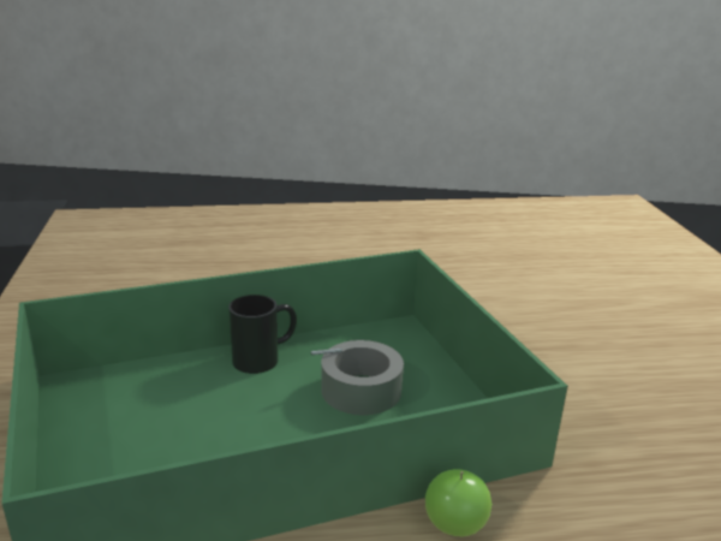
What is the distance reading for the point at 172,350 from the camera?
1.07m

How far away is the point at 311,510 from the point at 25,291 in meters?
0.75

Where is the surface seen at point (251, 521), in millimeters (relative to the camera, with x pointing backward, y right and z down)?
(-748, -114, 263)

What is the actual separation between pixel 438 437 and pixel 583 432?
25.9cm

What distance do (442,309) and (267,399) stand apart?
0.30 meters

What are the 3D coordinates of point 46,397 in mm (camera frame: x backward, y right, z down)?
(-969, -430, 173)

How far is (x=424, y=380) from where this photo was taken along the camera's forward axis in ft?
3.40

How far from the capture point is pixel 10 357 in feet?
3.48

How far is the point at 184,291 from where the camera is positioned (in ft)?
3.42

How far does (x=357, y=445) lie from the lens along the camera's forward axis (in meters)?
0.76

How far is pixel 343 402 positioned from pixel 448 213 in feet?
2.57

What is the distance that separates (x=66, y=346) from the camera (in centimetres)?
101.2

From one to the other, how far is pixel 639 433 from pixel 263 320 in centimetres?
52.2

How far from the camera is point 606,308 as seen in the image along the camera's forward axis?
1.26 meters

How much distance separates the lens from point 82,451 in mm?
873

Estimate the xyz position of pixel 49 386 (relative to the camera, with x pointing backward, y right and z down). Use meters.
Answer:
(-0.992, -0.435, 0.162)

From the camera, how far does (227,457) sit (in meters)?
0.70

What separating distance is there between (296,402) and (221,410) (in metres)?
0.10
